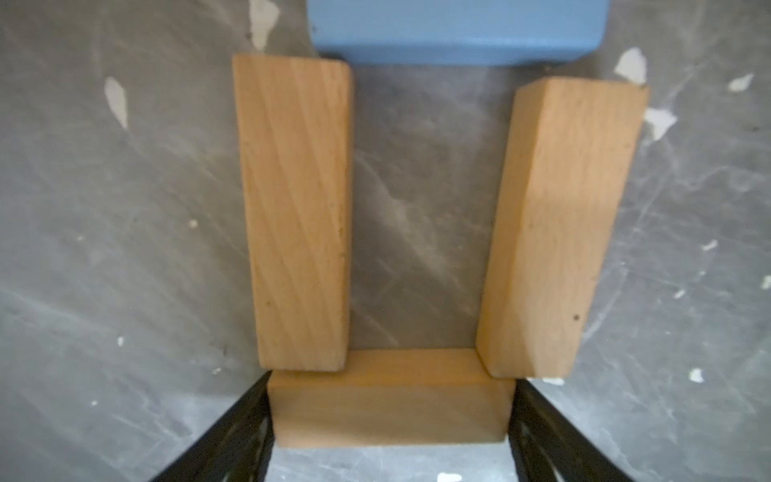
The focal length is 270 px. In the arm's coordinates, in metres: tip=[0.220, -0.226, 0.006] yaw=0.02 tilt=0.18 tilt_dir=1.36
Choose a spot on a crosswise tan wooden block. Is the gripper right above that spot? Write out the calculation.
Crosswise tan wooden block: at (402, 397)
Spot straight below the gripper: (387, 386)
Error right in the image: about 0.004 m
Error up in the image: about 0.009 m, ignoring height (the point only appears below the landing spot because of the viewpoint)
Image right, in the arm's axes = (cos(yaw), sin(yaw)) = (cos(0.02), sin(0.02)) = (1.000, 0.020)
Image up, in the arm's axes = (-sin(yaw), cos(yaw)) = (-0.020, 1.000)
Move = error right * image right + error up * image up = 0.004 * (1.000, 0.020) + 0.009 * (-0.020, 1.000) = (0.004, 0.009) m
New position = tip + move = (0.220, -0.226) + (0.004, 0.009) = (0.224, -0.217) m
Length of the move = sqrt(0.004^2 + 0.009^2) = 0.010 m
Lined up (within 0.02 m)? 0.010 < 0.02, so yes
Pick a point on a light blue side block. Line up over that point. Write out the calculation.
Light blue side block: at (440, 32)
Spot straight below the gripper: (387, 386)
Error right in the image: about 0.011 m
Error up in the image: about 0.097 m
Image right, in the arm's axes = (cos(yaw), sin(yaw)) = (cos(0.02), sin(0.02)) = (1.000, 0.020)
Image up, in the arm's axes = (-sin(yaw), cos(yaw)) = (-0.020, 1.000)
Move = error right * image right + error up * image up = 0.011 * (1.000, 0.020) + 0.097 * (-0.020, 1.000) = (0.009, 0.097) m
New position = tip + move = (0.220, -0.226) + (0.009, 0.097) = (0.229, -0.129) m
Length of the move = sqrt(0.009^2 + 0.097^2) = 0.097 m
Lined up before the move (within 0.02 m)? 0.097 >= 0.02, so no
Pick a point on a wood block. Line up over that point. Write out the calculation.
Wood block: at (576, 119)
Spot straight below the gripper: (387, 386)
Error right in the image: about 0.044 m
Error up in the image: about 0.081 m
Image right, in the arm's axes = (cos(yaw), sin(yaw)) = (cos(0.02), sin(0.02)) = (1.000, 0.020)
Image up, in the arm's axes = (-sin(yaw), cos(yaw)) = (-0.020, 1.000)
Move = error right * image right + error up * image up = 0.044 * (1.000, 0.020) + 0.081 * (-0.020, 1.000) = (0.042, 0.082) m
New position = tip + move = (0.220, -0.226) + (0.042, 0.082) = (0.262, -0.144) m
Length of the move = sqrt(0.042^2 + 0.082^2) = 0.092 m
Lined up before the move (within 0.02 m)? 0.092 >= 0.02, so no
